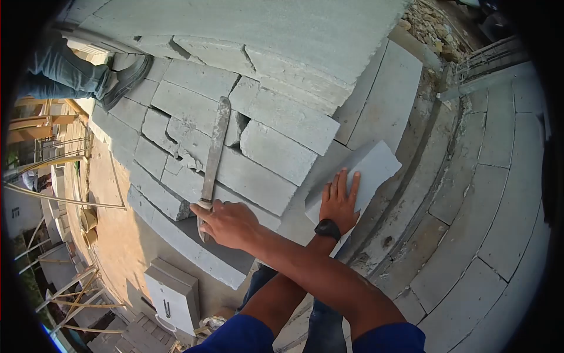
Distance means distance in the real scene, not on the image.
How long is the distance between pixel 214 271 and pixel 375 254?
781 mm

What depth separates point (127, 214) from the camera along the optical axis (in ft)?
3.40

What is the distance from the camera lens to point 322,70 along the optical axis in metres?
0.24

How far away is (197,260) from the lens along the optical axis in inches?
21.42

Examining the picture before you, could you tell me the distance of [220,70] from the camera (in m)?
0.44

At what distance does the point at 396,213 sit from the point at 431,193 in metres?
0.22

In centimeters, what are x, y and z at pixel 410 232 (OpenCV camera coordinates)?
(64.2, 26.0, 70.6)

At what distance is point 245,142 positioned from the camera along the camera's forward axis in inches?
18.57

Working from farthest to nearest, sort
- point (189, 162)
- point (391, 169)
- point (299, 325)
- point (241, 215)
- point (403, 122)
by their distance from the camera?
point (299, 325) → point (403, 122) → point (189, 162) → point (391, 169) → point (241, 215)

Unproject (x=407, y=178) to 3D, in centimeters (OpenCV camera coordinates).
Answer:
(62.8, -0.5, 74.6)

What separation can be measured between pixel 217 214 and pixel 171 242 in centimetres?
39.4

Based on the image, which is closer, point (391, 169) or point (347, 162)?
point (391, 169)

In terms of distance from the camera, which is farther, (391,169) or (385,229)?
(385,229)

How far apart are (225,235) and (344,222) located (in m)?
0.28

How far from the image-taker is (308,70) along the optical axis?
24.4 centimetres

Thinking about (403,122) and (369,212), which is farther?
(369,212)

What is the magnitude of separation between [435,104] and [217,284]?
5.818ft

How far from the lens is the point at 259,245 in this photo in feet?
0.97

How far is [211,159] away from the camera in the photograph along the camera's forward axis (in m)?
0.47

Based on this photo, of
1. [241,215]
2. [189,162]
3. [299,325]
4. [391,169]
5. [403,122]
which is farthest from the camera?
[299,325]

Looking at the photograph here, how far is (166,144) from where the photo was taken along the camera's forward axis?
492 mm

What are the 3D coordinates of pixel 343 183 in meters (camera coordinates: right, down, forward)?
(0.157, 0.010, 0.443)

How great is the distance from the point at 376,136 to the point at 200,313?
173.9 cm
